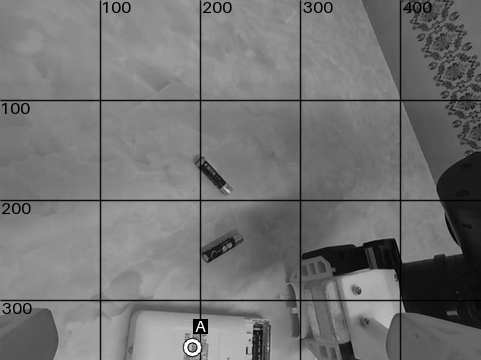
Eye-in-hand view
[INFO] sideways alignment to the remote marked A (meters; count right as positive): -0.022
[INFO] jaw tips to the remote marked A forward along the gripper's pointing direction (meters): 0.105
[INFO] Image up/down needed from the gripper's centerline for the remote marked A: down
